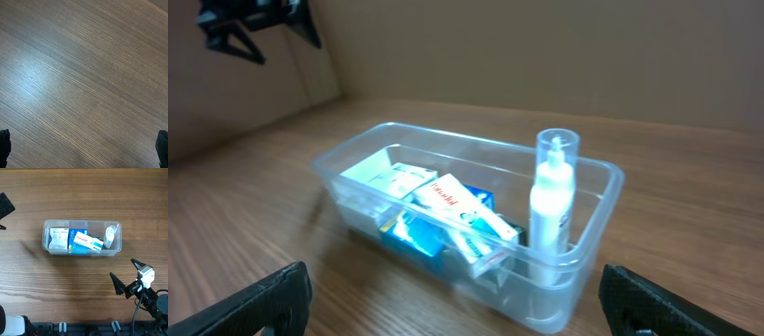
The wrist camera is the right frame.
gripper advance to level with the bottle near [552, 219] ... 12 cm
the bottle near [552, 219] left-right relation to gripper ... right
